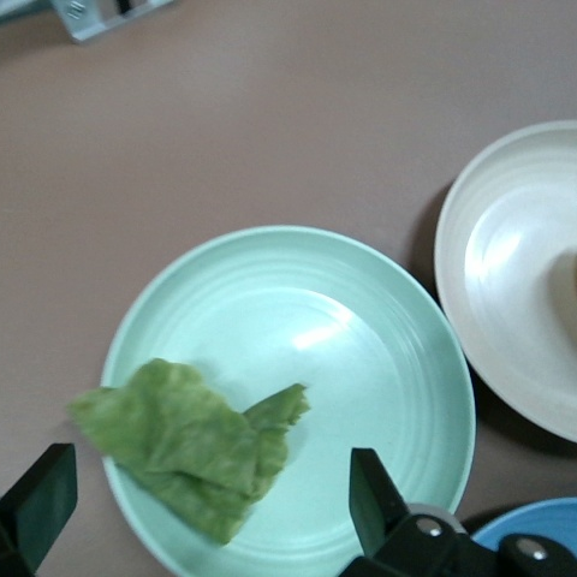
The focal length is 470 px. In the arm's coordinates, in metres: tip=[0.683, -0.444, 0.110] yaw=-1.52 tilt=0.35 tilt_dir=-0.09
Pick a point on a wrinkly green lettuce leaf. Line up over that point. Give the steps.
Wrinkly green lettuce leaf: pixel (208, 459)
Where the gripper would land: (217, 452)
Error right in the picture ≈ -0.004 m
Error up in the picture ≈ -0.004 m
Picture right, in the arm's axes = (cos(yaw), sin(yaw)) = (cos(-1.52), sin(-1.52)) = (0.051, -0.999)
Picture up, in the arm's axes = (-sin(yaw), cos(yaw)) = (0.999, 0.051)
Move = error right × picture right + error up × picture up = -0.004 × (0.051, -0.999) + (-0.004) × (0.999, 0.051) = (-0.004, 0.004) m
Target = tip + move = (0.683, -0.444) + (-0.004, 0.004) = (0.679, -0.440) m
Distance to move = √((-0.004)² + 0.004²) = 0.006 m
Lined up before moving (within 0.02 m)? 0.006 < 0.02, so yes
